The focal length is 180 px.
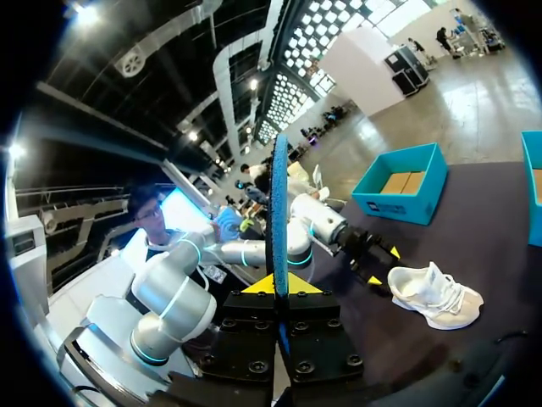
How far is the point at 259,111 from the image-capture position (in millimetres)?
7283

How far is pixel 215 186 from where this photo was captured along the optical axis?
726.4cm

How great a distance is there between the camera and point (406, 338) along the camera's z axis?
0.274m

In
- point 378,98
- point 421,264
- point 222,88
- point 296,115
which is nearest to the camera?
point 421,264

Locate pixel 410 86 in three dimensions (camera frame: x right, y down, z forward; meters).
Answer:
(3.727, -3.562, 3.290)

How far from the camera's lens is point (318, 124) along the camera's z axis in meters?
6.906

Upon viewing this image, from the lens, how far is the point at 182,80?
11.828 ft

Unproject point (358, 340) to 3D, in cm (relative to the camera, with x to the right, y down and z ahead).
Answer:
(21.9, 38.3, 37.9)

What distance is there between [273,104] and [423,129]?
6.516m

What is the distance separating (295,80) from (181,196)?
6814mm

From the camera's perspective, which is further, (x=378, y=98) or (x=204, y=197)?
(x=204, y=197)

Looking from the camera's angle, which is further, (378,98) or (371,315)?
(378,98)

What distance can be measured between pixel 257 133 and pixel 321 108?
3.012 metres

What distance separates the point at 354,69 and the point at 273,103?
4.046 metres

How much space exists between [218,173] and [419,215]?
25.651 ft

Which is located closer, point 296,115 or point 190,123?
point 190,123

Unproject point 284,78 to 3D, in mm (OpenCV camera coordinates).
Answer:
(37, -5413, 6008)

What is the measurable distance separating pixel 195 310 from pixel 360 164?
3.671 m

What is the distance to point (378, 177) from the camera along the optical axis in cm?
81.6

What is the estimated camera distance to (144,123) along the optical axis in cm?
375.1

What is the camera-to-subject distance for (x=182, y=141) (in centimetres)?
578.3

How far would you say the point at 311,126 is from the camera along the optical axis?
7047mm

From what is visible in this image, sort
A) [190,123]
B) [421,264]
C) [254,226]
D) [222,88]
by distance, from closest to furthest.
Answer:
[421,264], [254,226], [222,88], [190,123]
